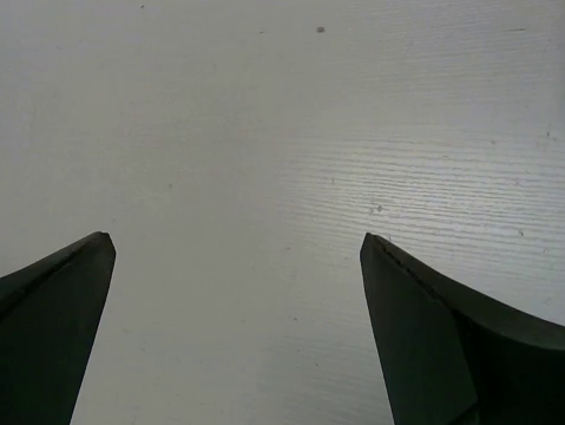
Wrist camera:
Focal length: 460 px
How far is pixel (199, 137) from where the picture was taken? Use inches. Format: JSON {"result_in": 16.1}
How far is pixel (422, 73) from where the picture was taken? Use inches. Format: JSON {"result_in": 13.3}
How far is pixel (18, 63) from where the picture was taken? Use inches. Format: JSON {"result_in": 21.1}
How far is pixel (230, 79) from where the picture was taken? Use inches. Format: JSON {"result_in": 15.9}
